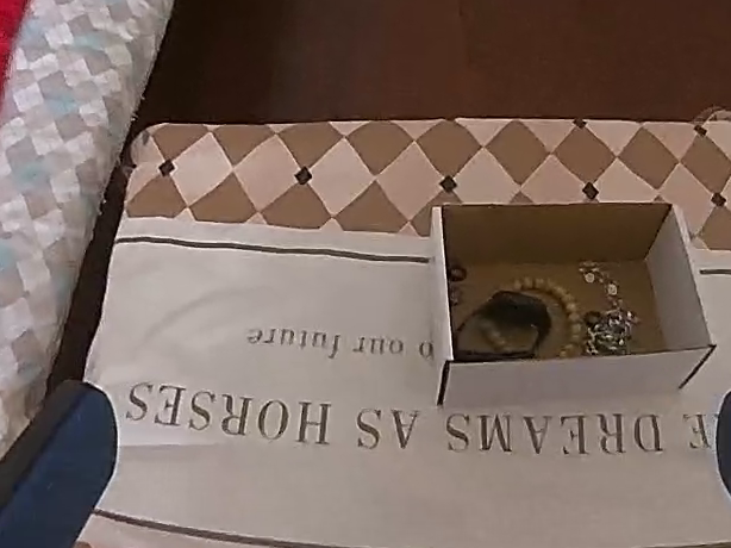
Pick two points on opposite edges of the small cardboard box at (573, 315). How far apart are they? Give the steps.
True size ≈ 14.3 cm
Endpoints: (571, 205), (575, 407)
Size in the image = sqrt((575 - 571)^2 + (407 - 205)^2) = 202 px
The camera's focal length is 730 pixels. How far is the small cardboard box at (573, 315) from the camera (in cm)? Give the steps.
Distance = focal length * true size / size in the image = 730 * 14.3 / 202 = 51.7 cm
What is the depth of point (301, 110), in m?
1.300
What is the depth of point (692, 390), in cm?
49.1
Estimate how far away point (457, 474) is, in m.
0.449
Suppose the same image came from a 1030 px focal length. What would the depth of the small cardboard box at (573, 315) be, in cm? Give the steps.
Distance = focal length * true size / size in the image = 1030 * 14.3 / 202 = 72.9 cm
